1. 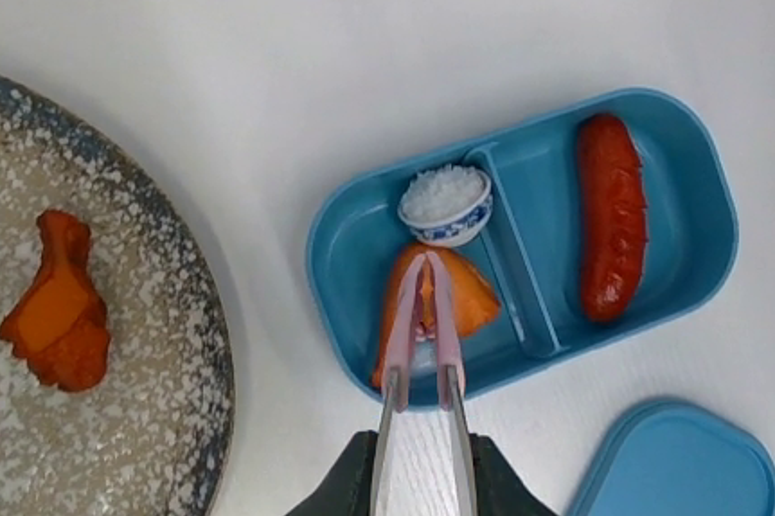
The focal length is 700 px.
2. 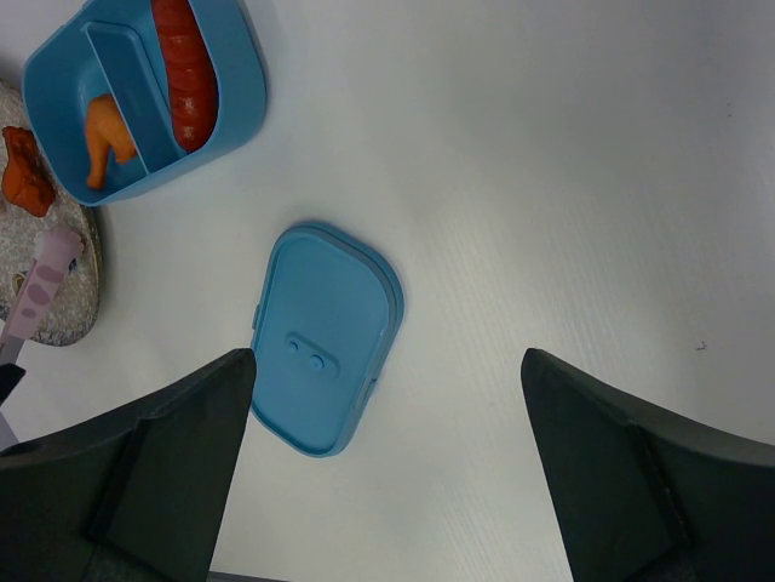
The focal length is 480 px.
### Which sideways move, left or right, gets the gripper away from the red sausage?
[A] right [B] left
[A] right

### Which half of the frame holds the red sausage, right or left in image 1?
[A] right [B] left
[A] right

